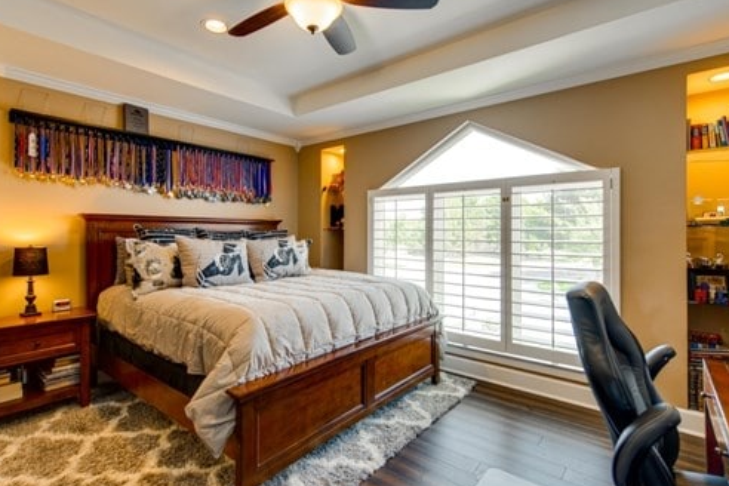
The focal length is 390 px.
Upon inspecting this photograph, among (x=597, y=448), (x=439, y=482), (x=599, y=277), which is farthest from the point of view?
(x=599, y=277)

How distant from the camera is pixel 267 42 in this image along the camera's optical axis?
280cm

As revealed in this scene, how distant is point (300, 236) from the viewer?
5.05m

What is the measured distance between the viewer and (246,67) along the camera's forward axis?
3.23 metres

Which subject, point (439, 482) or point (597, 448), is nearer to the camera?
point (439, 482)

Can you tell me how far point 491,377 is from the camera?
3534 mm

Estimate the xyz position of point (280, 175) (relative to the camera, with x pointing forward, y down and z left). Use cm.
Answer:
(484, -85, 107)

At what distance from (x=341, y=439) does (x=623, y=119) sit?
9.71 feet

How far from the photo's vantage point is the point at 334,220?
5.05 meters

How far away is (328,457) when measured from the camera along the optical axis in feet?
7.55

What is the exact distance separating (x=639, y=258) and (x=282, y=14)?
2.85m

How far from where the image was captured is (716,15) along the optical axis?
231 centimetres

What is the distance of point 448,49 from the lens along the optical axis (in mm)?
2901

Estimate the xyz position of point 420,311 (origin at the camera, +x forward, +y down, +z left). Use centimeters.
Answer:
(321, 54, -42)

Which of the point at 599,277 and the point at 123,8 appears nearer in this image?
the point at 123,8

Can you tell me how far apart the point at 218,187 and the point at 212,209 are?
0.24 metres

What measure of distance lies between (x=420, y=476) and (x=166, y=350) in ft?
5.18

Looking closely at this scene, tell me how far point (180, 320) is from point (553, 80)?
3230 mm

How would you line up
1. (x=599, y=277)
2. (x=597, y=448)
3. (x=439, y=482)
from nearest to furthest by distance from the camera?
1. (x=439, y=482)
2. (x=597, y=448)
3. (x=599, y=277)

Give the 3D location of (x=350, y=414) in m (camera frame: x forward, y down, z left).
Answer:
(2.47, 1.05, 0.10)

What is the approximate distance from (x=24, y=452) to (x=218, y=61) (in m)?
2.95

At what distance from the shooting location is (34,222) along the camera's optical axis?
281 cm

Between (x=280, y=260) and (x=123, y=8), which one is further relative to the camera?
(x=280, y=260)
